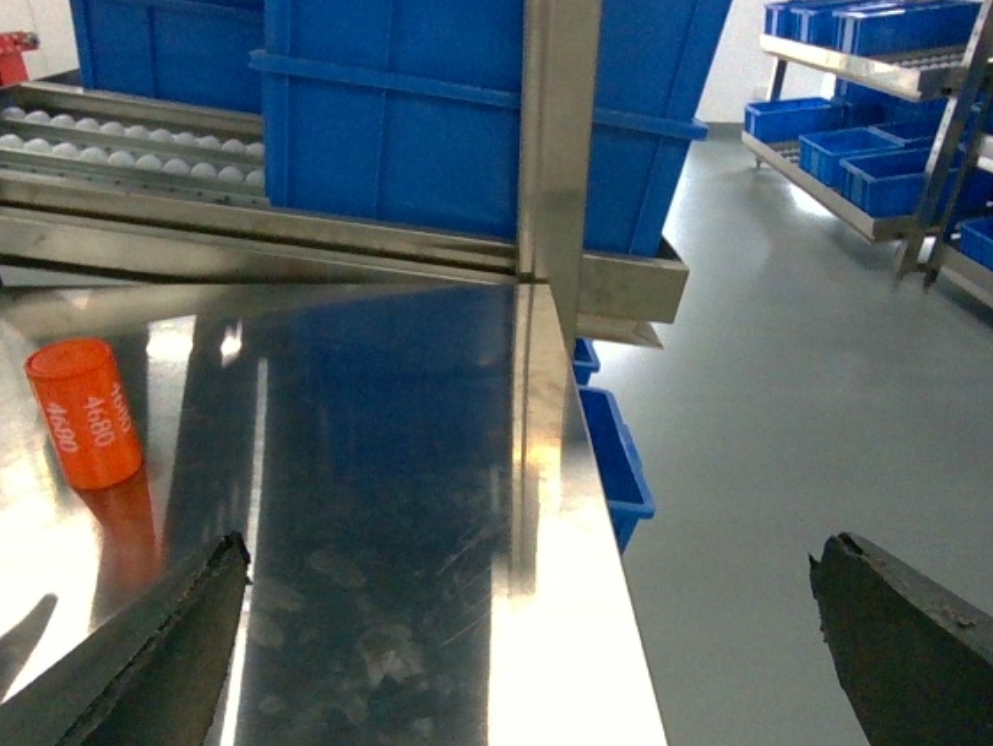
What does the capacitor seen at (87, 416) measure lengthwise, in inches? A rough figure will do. 4
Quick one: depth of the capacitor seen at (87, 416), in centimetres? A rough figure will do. 42
